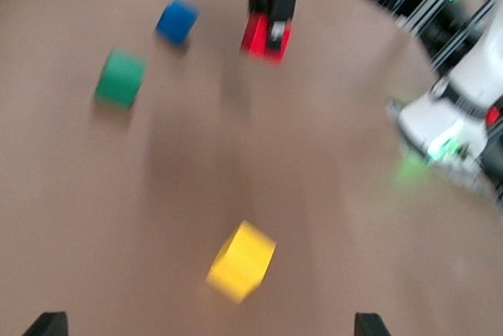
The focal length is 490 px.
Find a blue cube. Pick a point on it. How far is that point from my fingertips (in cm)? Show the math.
Where the fingertips would meet: at (213, 323), depth ≈ 16.4 cm
Blue cube: at (174, 21), depth ≈ 81.5 cm
Forward = object depth − fingertip depth = 81.5 − 16.4 = 65.1 cm
Right of the fingertips ≈ -10.7 cm
Down from the fingertips ≈ -26.2 cm
Total distance = √(forward² + right² + down²) = √(65.1² + (-10.7)² + (-26.2)²) = 71.0 cm
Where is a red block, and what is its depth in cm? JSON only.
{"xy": [261, 31], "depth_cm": 65.3}
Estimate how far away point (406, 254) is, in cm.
77.1
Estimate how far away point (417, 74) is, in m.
1.39
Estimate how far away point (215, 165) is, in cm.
67.4
